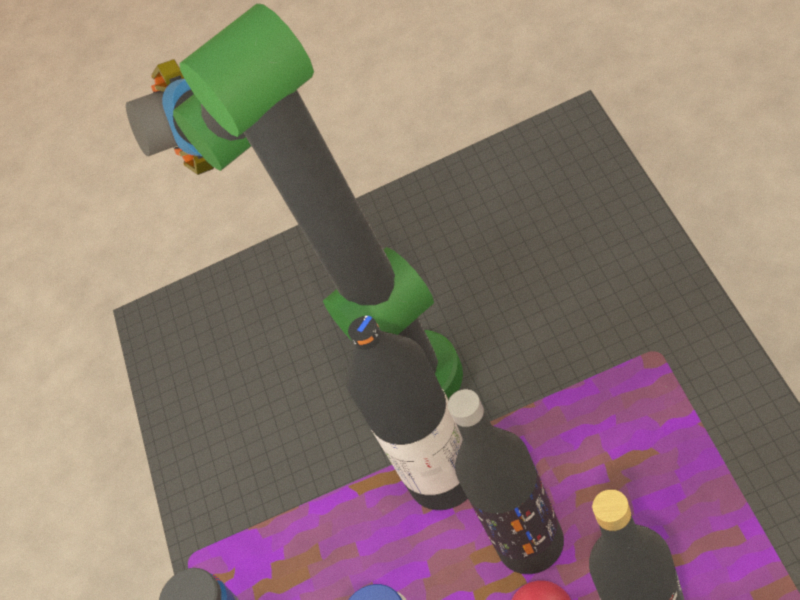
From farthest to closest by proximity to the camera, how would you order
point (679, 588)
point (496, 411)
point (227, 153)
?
1. point (496, 411)
2. point (227, 153)
3. point (679, 588)

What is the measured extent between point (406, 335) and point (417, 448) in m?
0.158

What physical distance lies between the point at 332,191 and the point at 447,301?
1.288ft

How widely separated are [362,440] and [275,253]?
1.143 ft

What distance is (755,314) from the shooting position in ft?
8.223

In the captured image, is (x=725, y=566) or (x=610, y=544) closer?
(x=610, y=544)

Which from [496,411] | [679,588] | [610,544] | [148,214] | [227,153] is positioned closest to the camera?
[610,544]

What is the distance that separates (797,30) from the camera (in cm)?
290.4

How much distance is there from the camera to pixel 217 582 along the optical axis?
4.472 feet

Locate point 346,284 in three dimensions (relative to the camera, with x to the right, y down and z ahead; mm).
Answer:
(-58, -17, 1397)

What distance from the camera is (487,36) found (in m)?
3.187

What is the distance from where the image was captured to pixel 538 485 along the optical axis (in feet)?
4.285

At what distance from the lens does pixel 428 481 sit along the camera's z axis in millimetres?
1426

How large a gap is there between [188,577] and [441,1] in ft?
7.353

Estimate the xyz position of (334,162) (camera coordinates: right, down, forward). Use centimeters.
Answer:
(-6.6, -13.9, 130.4)

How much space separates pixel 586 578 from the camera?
4.539 ft

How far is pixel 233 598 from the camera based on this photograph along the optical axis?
138.4 cm

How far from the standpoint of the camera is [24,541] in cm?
269.5

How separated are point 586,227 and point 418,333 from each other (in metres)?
0.305

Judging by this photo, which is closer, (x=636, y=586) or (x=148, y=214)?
(x=636, y=586)

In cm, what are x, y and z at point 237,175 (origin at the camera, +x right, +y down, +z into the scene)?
(-39.7, -30.5, 315.5)

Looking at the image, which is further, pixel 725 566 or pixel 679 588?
pixel 725 566

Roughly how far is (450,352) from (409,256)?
0.664 ft
